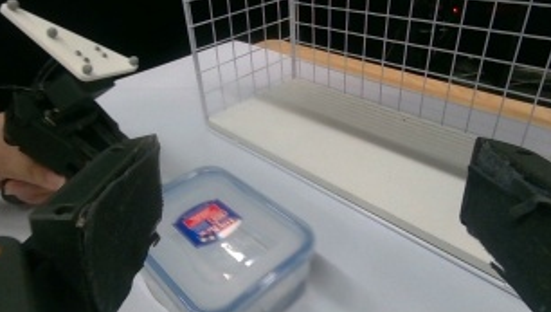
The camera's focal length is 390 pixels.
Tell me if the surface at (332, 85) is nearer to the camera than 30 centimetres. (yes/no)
no
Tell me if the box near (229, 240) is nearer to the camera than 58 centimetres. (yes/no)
yes
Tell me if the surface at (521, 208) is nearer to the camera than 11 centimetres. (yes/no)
yes
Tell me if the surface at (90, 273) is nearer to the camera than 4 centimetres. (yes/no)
no
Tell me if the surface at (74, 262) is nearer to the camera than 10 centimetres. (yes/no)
yes
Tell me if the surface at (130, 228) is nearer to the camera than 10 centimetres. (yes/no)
yes
